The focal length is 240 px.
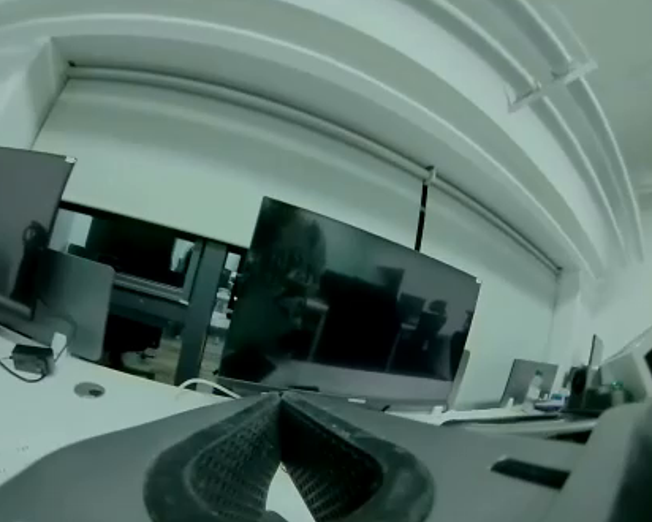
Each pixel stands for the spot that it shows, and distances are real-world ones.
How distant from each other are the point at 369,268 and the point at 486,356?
1320 mm

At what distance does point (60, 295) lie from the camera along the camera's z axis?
336mm

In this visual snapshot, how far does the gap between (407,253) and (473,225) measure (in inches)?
40.01

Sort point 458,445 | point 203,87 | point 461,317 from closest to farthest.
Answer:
1. point 458,445
2. point 461,317
3. point 203,87

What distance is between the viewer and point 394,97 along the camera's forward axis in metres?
0.851

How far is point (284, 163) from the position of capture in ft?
2.885

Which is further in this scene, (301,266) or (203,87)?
(203,87)

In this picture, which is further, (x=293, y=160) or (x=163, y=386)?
(x=293, y=160)

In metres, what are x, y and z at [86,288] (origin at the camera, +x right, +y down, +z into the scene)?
(-0.530, 0.053, 0.366)

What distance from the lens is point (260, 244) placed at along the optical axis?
0.407 metres

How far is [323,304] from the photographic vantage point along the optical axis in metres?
0.451

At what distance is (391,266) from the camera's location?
1.690ft

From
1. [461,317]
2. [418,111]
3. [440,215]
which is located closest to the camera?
[461,317]

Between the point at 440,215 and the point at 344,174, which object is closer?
the point at 344,174

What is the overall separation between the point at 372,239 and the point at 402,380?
335mm

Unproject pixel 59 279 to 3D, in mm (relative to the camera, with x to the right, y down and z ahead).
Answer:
(-601, 29, 336)

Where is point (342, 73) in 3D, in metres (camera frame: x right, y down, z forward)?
(0.088, -0.677, 0.769)

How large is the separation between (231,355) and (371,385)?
0.311 m

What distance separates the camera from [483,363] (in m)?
1.286

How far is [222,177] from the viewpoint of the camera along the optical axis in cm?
78.4

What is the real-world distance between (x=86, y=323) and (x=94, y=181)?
1.888 ft

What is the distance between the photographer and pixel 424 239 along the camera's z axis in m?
1.130

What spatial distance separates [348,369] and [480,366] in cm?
124.5
